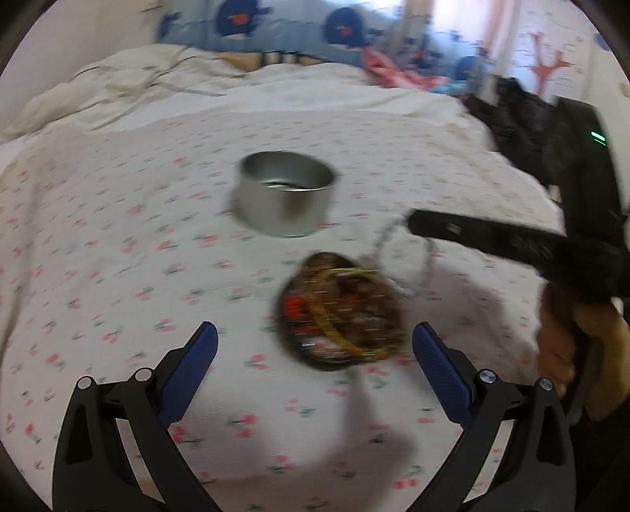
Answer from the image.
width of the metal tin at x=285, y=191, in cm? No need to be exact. 9
